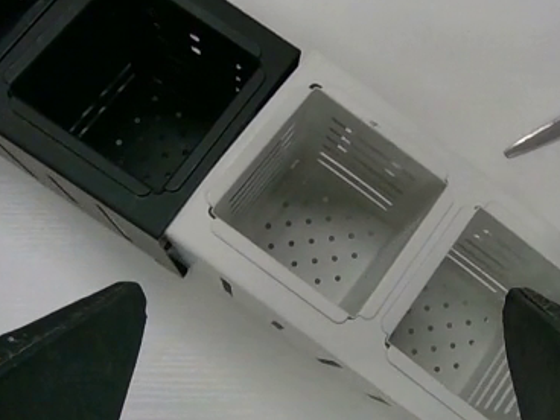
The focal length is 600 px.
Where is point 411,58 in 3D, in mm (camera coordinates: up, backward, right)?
(107, -417, 94)

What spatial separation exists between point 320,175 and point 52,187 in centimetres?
15.1

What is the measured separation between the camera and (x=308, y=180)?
36.4 centimetres

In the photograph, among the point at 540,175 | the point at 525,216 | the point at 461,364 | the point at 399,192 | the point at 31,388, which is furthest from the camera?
the point at 540,175

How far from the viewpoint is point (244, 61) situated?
0.279 metres

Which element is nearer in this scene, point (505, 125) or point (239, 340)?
point (239, 340)

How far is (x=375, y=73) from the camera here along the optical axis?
1.352 feet

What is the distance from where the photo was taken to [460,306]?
0.350 meters

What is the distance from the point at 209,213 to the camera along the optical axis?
249mm

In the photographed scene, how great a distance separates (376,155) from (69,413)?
20.0 cm

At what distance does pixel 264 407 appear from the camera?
0.355 metres

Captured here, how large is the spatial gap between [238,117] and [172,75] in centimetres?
10.5

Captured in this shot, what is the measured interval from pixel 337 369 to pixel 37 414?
8.44 inches

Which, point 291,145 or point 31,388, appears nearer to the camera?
point 31,388

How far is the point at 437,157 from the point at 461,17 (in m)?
0.214

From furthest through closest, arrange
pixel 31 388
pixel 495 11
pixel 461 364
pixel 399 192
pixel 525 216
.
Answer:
pixel 495 11 > pixel 461 364 > pixel 399 192 > pixel 525 216 > pixel 31 388

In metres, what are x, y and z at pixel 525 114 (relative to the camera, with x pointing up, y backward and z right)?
(0.069, -0.414, 0.177)

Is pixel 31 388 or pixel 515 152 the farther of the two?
pixel 515 152

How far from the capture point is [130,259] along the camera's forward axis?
14.58 inches

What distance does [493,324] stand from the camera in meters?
0.356

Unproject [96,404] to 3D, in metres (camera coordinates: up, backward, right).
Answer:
(-0.040, -0.126, -0.038)

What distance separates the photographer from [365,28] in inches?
16.53
